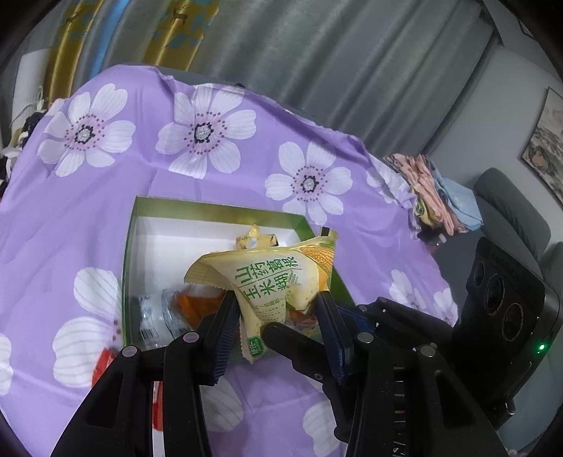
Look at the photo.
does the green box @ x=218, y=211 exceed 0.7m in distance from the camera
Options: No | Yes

No

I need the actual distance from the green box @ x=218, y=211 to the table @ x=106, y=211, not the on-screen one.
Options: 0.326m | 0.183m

0.183m

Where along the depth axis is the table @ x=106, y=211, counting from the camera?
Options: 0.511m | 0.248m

0.248m

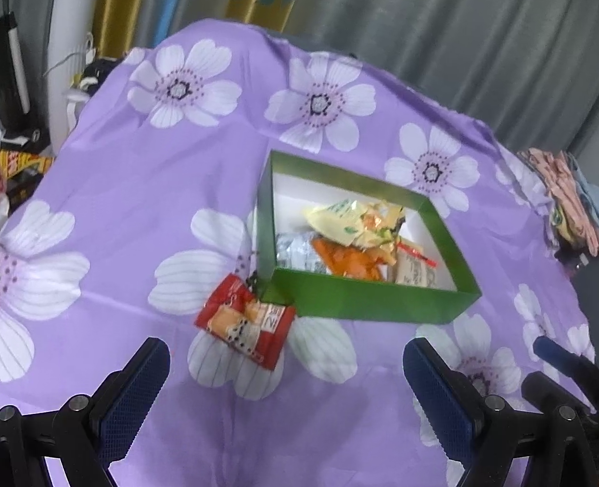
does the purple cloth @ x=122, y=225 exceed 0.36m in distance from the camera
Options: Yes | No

No

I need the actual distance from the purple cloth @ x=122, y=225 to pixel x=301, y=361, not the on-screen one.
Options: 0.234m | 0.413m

0.234m

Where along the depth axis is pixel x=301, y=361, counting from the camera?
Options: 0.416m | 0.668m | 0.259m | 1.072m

0.259m

